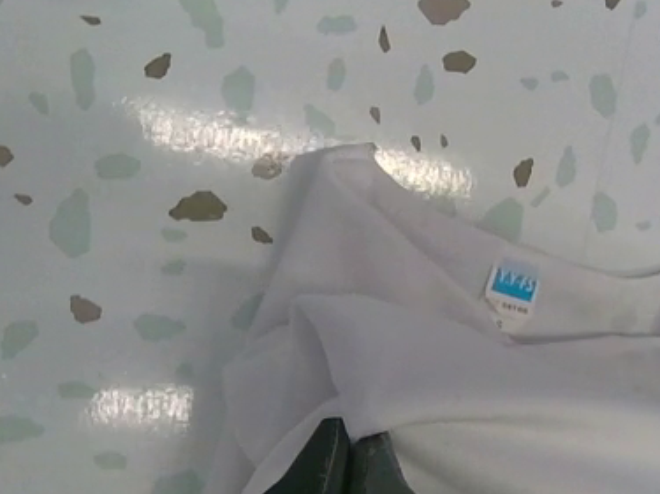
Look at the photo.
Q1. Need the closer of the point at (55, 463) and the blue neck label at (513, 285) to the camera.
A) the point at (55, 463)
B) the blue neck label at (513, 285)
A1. A) the point at (55, 463)

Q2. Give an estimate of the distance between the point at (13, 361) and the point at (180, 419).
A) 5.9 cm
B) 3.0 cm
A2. A) 5.9 cm

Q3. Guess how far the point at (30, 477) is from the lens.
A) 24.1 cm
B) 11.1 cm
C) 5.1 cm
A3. A) 24.1 cm

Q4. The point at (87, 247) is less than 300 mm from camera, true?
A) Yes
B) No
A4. A) Yes

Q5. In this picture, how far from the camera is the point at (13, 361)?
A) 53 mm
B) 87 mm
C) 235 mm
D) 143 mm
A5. C) 235 mm

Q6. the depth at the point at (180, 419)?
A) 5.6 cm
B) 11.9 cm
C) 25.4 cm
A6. C) 25.4 cm

